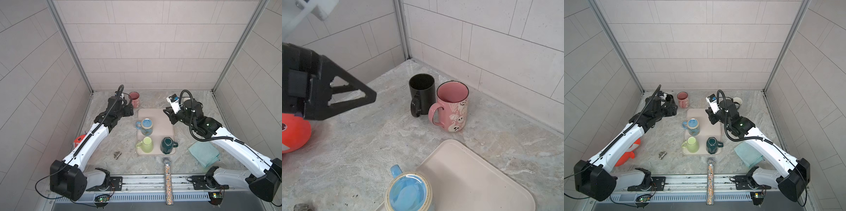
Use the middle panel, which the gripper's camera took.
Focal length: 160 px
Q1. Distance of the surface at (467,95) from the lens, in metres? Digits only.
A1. 0.426

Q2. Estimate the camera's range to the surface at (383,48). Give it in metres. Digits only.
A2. 0.792

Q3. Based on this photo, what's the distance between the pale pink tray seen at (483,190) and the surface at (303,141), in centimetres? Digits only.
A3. 50.7

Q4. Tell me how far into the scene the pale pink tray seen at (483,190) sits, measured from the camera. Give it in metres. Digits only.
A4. 0.357

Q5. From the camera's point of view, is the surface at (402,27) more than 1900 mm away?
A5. No

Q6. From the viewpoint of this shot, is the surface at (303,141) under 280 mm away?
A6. No

